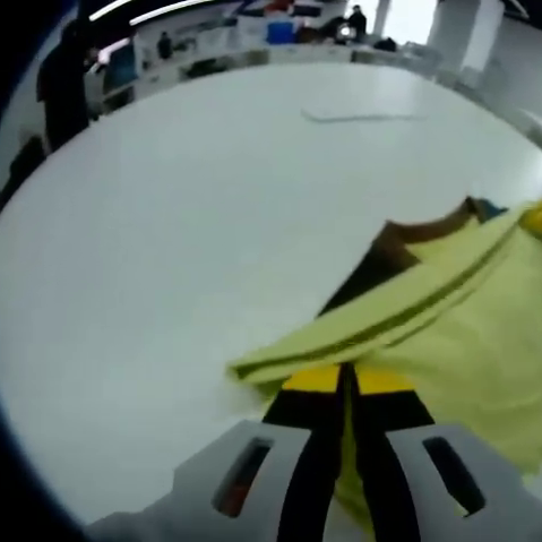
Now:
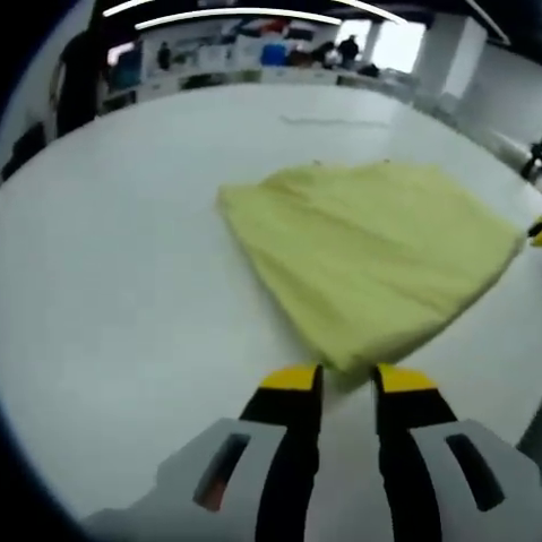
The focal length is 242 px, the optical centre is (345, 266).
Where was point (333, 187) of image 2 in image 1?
[415, 290]
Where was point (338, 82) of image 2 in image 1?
[354, 58]
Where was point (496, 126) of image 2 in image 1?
[523, 103]
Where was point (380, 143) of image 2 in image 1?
[442, 154]
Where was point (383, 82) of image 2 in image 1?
[402, 56]
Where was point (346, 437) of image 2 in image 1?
out of view
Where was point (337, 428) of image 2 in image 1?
out of view
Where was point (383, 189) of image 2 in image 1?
[478, 271]
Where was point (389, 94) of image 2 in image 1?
[411, 70]
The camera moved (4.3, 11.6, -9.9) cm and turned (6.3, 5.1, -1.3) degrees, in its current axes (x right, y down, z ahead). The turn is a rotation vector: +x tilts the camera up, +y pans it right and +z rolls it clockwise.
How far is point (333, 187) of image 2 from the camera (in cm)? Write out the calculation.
Match in image 1: (415, 290)
Lens distortion: small
Corrected for the turn = (415, 290) rotated by (-6.3, -5.1, 1.3) degrees = (392, 318)
Shift in y = 318 - 187 = 131 px
Pixels from centre = 318 - 266 = 52 px
Depth = (focal length * move down - pixels from centre * move ahead) / shift = (242 * 11.6 - 52 * (-9.9)) / 131 = (2807.2 - (-514.8)) / 131 = 3322 / 131 = 25.4 cm
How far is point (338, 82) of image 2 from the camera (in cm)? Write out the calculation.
Match in image 1: (354, 58)
Lens distortion: too large to triangulate
Depth ≈ 211.2 cm
